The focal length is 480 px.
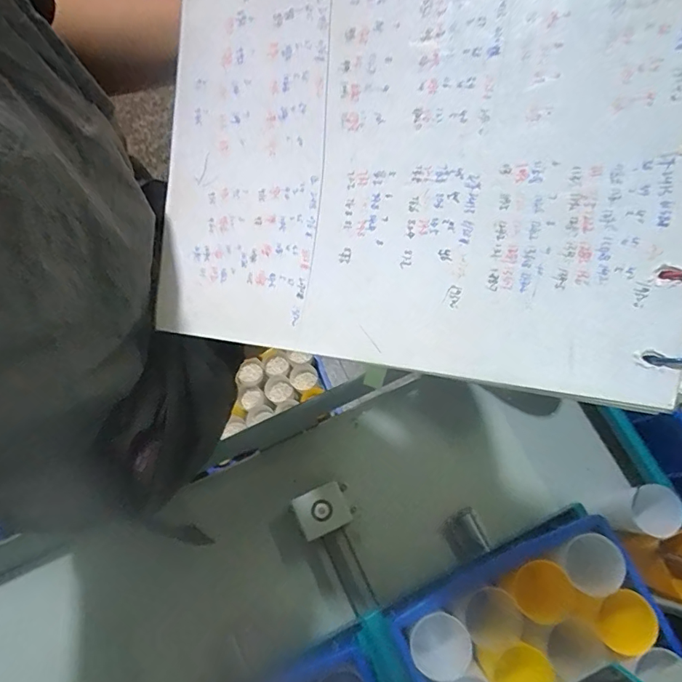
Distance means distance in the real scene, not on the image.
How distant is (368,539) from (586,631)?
291 mm

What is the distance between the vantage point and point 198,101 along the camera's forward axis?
30.3 centimetres

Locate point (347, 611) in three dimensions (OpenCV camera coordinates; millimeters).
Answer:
(8, 365, 621)

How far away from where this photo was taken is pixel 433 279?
0.258 metres

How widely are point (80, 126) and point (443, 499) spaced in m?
0.617

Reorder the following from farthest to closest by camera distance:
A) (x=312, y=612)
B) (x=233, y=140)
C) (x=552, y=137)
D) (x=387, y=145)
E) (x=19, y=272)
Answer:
1. (x=312, y=612)
2. (x=233, y=140)
3. (x=387, y=145)
4. (x=552, y=137)
5. (x=19, y=272)

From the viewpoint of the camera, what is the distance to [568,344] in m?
0.231

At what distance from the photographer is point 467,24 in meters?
0.248

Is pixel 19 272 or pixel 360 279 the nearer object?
pixel 19 272

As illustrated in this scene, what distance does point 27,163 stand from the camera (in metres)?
0.204

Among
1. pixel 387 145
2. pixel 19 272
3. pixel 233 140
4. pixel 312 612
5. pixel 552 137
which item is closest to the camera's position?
pixel 19 272

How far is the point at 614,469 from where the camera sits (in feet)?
2.199

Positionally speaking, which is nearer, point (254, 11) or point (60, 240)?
point (60, 240)

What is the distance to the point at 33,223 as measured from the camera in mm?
211

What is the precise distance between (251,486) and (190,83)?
0.535 m

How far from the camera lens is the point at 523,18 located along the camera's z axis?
0.238 metres

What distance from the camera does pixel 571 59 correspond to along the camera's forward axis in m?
0.228

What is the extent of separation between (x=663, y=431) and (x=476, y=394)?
0.244 m

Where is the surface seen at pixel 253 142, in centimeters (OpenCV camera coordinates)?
(-5.1, -11.4, 29.2)

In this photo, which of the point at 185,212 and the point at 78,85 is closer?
the point at 78,85

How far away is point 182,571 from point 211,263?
531 mm

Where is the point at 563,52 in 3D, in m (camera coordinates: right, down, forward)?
(0.102, -0.131, 0.231)

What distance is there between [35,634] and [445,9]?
0.840 m
